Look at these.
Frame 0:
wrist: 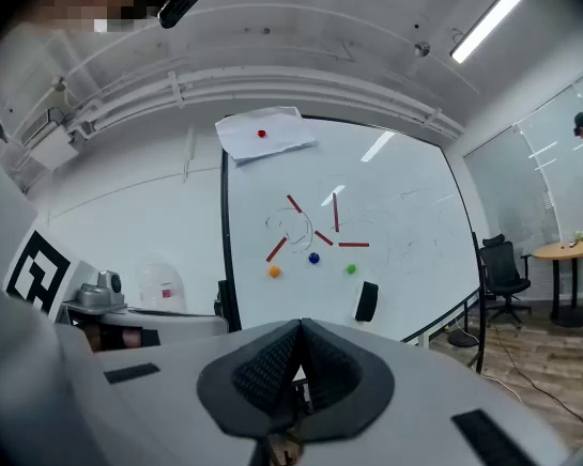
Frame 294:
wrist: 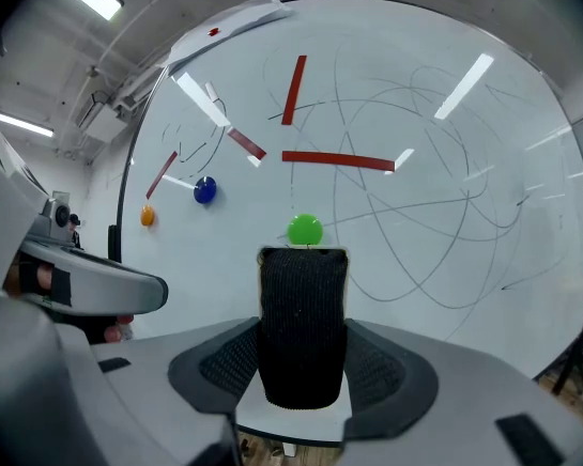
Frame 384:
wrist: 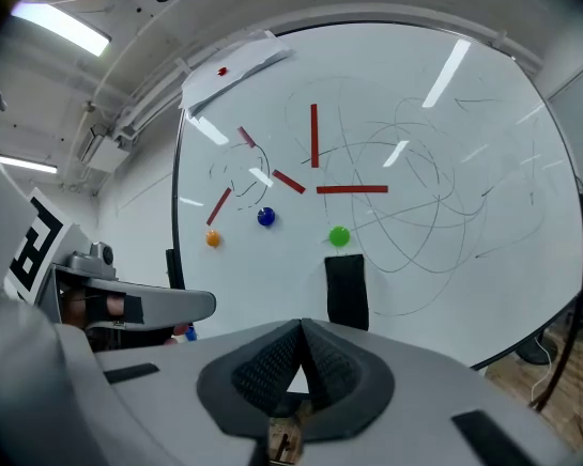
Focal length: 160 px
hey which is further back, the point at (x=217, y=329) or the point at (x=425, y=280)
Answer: the point at (x=217, y=329)
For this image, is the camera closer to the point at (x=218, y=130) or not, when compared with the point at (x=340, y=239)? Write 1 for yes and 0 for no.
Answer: 0
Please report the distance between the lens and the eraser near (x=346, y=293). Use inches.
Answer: 7.6 in
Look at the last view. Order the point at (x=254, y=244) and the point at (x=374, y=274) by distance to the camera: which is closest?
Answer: the point at (x=374, y=274)
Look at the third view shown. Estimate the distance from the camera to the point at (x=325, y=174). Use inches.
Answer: 9.3 in
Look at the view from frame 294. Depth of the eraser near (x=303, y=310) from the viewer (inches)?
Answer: 3.6 in
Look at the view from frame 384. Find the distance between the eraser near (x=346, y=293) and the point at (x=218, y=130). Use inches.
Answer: 15.4 in
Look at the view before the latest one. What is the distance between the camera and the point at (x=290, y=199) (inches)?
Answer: 5.7 in
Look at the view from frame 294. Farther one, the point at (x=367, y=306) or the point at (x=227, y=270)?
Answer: the point at (x=227, y=270)
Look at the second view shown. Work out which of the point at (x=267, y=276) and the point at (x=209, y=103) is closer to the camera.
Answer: the point at (x=267, y=276)
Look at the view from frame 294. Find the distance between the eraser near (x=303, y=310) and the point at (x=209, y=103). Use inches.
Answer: 10.9 in
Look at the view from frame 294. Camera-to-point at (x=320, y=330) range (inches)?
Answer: 3.4 in
